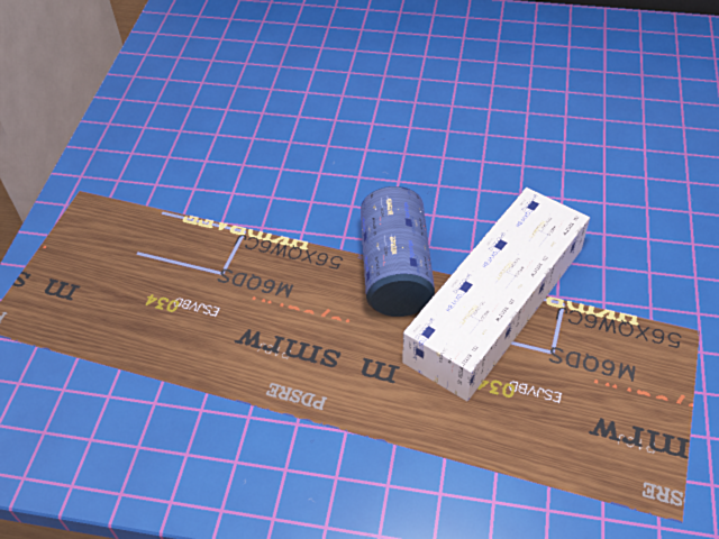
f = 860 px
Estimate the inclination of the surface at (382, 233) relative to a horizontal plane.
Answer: 25 degrees.
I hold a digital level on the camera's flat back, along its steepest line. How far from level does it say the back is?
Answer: 39 degrees.
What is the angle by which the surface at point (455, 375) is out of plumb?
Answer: 0 degrees.
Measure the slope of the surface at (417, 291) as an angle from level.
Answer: 90 degrees.
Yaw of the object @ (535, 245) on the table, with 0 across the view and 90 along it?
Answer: 53 degrees.
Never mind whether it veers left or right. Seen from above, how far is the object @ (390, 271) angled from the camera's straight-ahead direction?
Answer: 1 degree.
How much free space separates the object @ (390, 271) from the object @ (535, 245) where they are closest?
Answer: 0.8 centimetres.
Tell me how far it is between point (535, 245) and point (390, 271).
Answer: 14.7 centimetres.
